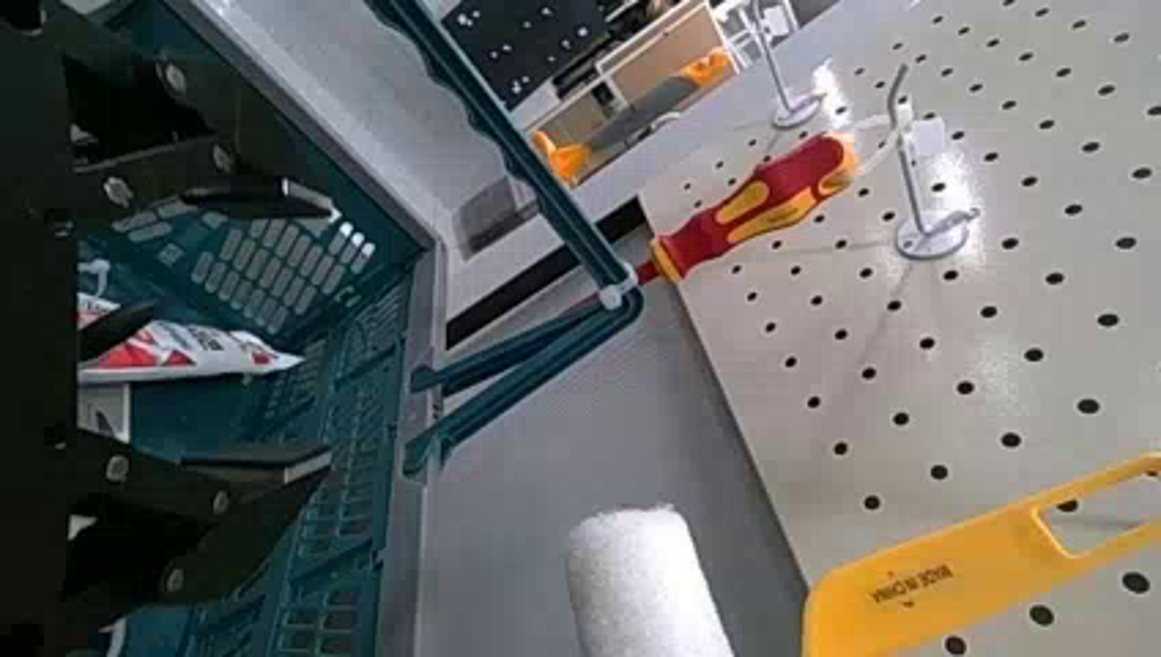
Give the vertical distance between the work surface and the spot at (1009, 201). 3.0 cm
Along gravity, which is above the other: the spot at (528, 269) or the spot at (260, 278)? the spot at (260, 278)
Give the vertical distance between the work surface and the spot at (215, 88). 29.2 cm
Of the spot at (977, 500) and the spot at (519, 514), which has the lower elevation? the spot at (519, 514)
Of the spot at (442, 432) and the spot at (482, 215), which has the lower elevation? the spot at (482, 215)
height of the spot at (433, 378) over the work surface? 15.1 cm
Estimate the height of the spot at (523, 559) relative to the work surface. 0.0 cm
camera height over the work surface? 29.4 cm
